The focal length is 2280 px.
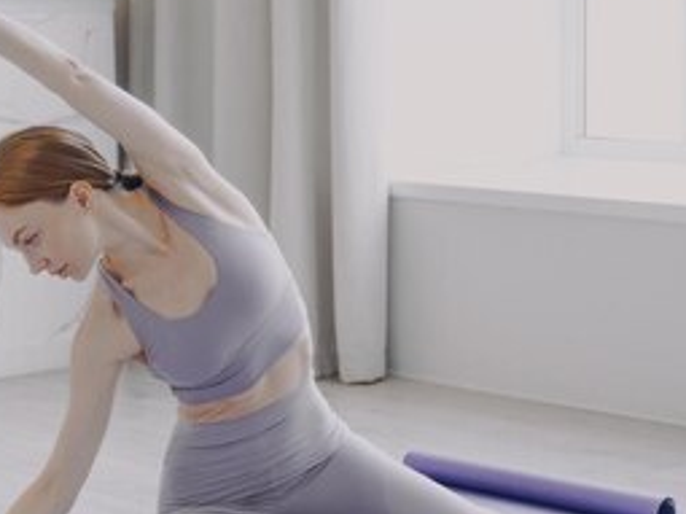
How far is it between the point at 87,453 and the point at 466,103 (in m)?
2.25

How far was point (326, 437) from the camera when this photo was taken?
3.27 meters

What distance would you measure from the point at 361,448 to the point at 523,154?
2.13 meters

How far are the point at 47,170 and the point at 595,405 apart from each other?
74.7 inches

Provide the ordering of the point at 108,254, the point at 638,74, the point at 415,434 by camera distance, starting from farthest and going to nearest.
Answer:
the point at 638,74
the point at 415,434
the point at 108,254

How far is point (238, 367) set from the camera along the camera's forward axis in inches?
126

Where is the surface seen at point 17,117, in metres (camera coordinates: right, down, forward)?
(-0.72, -0.31, 5.03)

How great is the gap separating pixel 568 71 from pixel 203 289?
2.41m

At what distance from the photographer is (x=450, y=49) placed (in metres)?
5.12

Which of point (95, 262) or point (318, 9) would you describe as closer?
point (95, 262)

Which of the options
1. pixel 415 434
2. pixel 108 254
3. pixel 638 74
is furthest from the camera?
pixel 638 74

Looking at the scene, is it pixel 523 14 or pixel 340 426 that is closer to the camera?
pixel 340 426

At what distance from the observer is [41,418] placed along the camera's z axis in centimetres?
462

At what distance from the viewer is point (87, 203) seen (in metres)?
3.02

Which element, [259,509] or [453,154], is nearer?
[259,509]

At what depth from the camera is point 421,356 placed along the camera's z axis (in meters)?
4.95

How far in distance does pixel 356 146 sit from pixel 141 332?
1.76 metres

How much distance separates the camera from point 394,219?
16.3 feet

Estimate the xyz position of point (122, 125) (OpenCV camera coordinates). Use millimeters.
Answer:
(-297, -177, 3075)

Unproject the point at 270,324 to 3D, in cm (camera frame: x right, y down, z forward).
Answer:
(-10, 9, 319)

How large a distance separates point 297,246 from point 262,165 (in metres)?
0.25

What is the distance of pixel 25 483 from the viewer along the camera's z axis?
405cm

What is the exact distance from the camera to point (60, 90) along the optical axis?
301cm
